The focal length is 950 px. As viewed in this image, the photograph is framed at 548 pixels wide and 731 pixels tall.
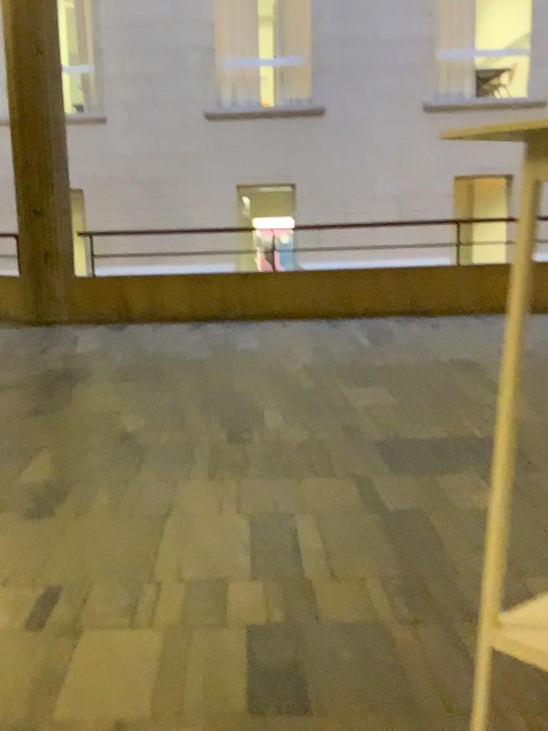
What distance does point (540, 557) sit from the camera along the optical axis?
2936mm

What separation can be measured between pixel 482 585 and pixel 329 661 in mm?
637

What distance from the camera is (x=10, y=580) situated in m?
2.79

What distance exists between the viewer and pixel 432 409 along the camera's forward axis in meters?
4.99

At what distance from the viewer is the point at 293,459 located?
4.08m

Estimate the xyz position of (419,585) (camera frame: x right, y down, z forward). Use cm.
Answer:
(41, 62, 271)

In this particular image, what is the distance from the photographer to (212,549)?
3021mm

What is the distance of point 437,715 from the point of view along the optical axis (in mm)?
2018

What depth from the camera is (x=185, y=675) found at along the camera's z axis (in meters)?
2.20

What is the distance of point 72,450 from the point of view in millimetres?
4325

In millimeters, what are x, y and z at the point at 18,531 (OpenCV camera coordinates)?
(-875, 570, 3219)

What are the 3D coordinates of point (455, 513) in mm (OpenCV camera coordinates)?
(627, 514, 3335)

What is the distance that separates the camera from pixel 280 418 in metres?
4.85
